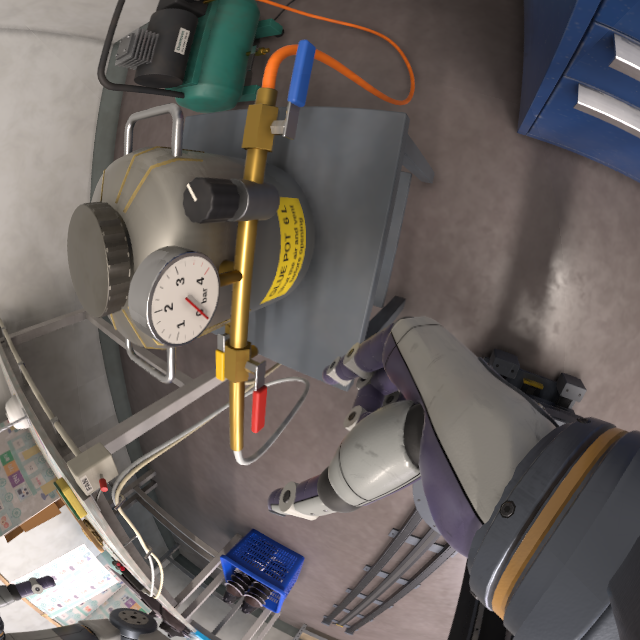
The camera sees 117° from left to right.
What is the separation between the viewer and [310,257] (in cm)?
39.6

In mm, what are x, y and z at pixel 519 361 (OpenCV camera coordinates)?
(516, 107, 691)

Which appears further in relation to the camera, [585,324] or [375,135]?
[585,324]

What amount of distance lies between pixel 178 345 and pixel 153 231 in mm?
100

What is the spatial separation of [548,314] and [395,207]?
1.512 feet

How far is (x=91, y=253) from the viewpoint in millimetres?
210

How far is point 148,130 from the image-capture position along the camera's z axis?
1.031 meters

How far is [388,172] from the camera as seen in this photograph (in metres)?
0.329

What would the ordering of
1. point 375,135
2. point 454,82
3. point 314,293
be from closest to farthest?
1. point 375,135
2. point 314,293
3. point 454,82

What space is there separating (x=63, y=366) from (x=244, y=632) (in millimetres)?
3158

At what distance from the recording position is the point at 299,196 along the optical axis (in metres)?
0.362

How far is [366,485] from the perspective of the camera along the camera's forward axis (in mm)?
96

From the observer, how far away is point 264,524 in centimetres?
147.7

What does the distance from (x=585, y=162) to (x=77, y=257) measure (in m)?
0.934

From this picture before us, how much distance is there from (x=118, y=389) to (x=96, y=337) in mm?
409

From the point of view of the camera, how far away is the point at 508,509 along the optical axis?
0.049m

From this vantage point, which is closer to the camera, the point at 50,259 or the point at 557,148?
the point at 557,148

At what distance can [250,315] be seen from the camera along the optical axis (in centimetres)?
48.4

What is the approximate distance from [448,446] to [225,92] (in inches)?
35.08

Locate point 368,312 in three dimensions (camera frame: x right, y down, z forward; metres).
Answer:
(0.063, -0.010, 0.401)

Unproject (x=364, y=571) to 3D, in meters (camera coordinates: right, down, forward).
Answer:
(0.231, 1.308, 1.249)

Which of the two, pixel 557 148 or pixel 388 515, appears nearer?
pixel 557 148

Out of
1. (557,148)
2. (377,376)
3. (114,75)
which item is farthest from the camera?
(114,75)
